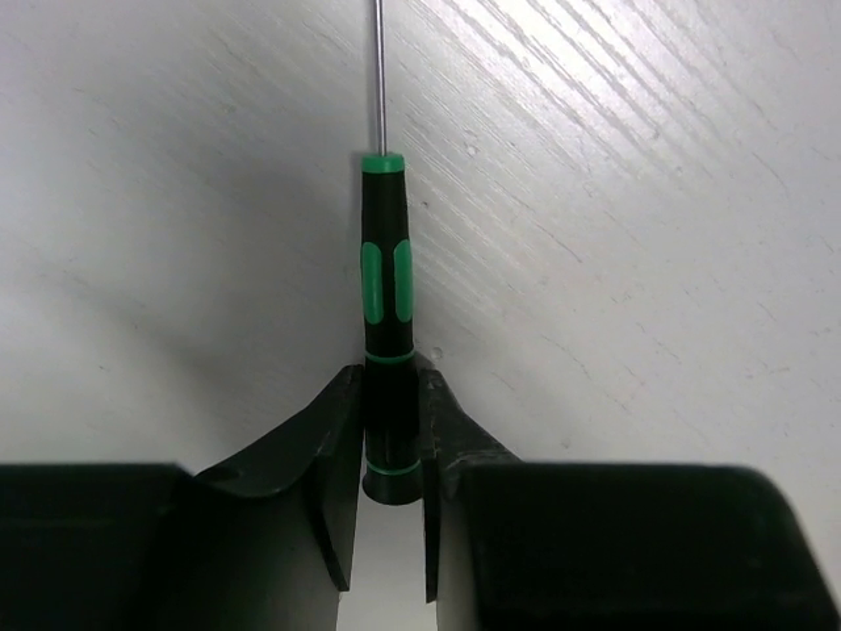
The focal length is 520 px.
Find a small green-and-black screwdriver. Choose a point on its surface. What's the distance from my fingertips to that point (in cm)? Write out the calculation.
Where the fingertips would meet: at (392, 378), depth ~ 14.9 cm
Small green-and-black screwdriver: at (389, 400), depth ~ 13.9 cm
Forward = object depth - fingertip depth = 13.9 - 14.9 = -1.0 cm
Right of the fingertips ~ 0.0 cm
Down from the fingertips ~ 0.5 cm
Total distance = sqrt(forward**2 + right**2 + down**2) = sqrt((-1.0)**2 + 0.0**2 + 0.5**2) = 1.1 cm
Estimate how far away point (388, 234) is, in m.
0.125
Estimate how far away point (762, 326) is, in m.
0.146
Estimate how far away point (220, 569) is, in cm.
3.7
